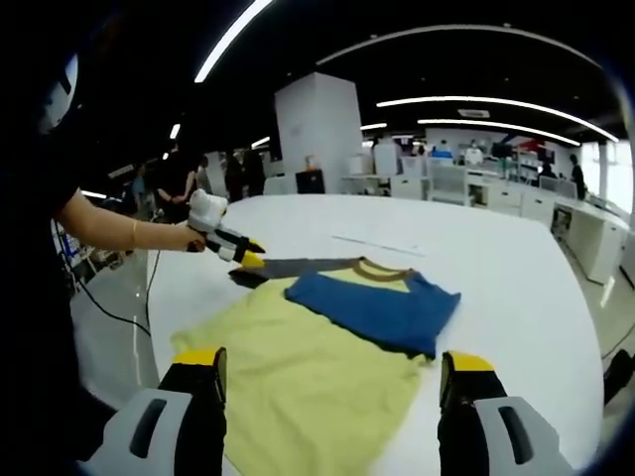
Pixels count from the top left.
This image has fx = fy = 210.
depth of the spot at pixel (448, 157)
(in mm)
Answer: 2148 millimeters, roughly.
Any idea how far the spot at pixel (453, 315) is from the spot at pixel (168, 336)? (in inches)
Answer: Around 20.2 inches.
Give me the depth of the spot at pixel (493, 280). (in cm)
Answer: Roughly 33.6 centimeters from the viewpoint.
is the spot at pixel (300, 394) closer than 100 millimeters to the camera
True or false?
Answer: false
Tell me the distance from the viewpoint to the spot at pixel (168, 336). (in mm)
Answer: About 297 millimeters from the camera.
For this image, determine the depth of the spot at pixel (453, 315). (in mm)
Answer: I'd say 282 millimeters.
